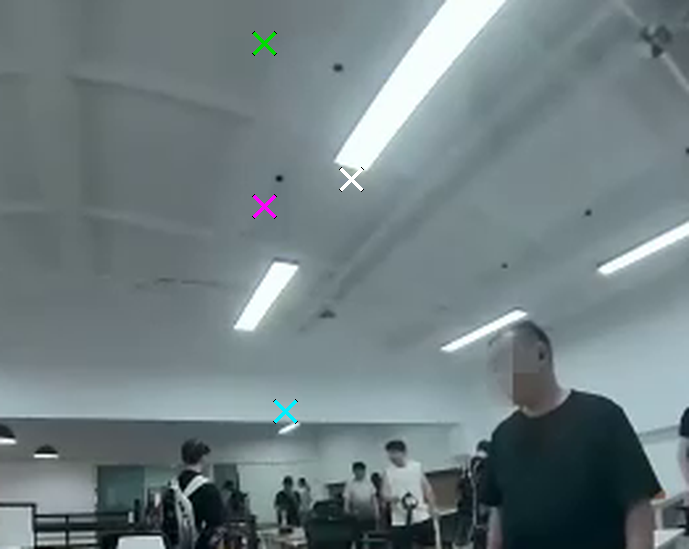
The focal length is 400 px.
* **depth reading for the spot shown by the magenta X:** 3.61 m
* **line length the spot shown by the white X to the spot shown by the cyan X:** 2.87 m
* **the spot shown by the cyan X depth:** 4.67 m
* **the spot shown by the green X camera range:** 2.43 m
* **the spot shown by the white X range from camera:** 3.40 m
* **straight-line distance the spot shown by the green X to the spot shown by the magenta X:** 1.46 m
